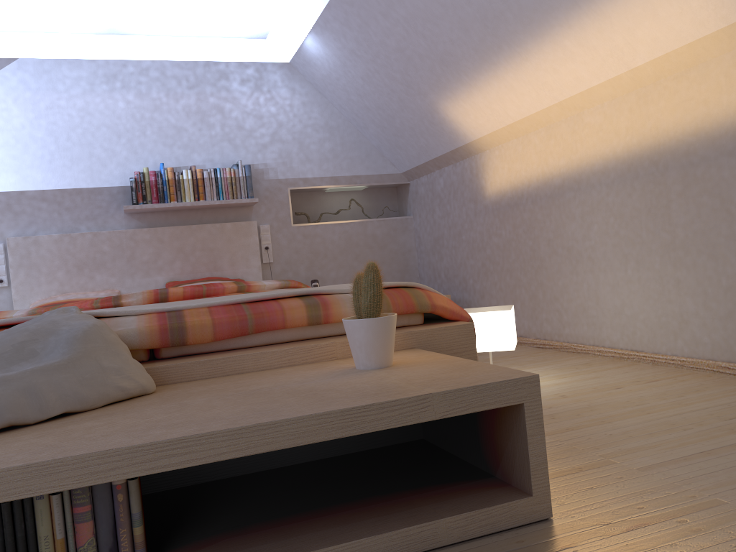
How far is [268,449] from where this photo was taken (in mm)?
1142

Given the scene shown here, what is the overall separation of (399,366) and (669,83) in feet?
6.22

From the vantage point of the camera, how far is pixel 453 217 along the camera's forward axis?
4.60 meters

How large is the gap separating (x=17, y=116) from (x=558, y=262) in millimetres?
3643

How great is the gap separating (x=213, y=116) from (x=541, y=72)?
8.38 feet

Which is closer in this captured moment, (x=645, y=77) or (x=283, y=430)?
(x=283, y=430)

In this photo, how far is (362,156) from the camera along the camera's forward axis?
5.12m

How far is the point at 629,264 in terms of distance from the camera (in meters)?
2.99

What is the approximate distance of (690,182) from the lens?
262 centimetres

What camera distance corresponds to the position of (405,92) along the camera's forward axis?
4164 millimetres

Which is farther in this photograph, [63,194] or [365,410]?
[63,194]

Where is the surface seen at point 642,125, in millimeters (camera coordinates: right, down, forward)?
(1222, -669, 2832)

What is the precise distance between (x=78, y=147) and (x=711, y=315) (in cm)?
400

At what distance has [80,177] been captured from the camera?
4.42m

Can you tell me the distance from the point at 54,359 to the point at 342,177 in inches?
149

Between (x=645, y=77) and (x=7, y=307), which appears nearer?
(x=645, y=77)

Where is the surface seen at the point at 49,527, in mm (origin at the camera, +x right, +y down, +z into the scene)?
(-547, 431, 1094)

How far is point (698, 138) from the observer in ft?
8.41

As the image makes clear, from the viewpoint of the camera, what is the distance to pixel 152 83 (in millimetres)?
4589

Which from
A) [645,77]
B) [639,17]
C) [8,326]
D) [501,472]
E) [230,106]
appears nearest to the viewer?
[501,472]

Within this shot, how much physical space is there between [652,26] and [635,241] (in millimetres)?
933

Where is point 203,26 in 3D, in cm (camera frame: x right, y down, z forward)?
(-116, -177, 451)

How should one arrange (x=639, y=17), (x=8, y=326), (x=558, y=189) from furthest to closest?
(x=558, y=189)
(x=639, y=17)
(x=8, y=326)
